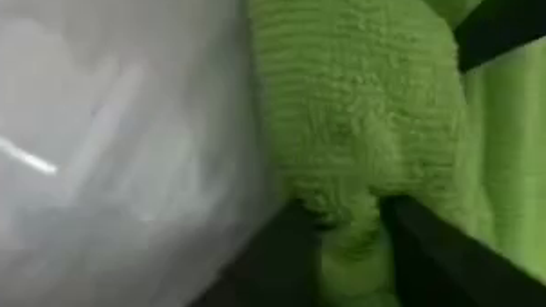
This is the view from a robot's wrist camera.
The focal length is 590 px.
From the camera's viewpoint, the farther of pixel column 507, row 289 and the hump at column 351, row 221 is the hump at column 351, row 221.
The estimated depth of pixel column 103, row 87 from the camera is 9.2cm.
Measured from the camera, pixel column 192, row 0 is 10.2cm away.
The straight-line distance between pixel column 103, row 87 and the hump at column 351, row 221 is 4.7cm.
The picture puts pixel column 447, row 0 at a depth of 13.4cm.
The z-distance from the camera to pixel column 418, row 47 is 10.3cm.
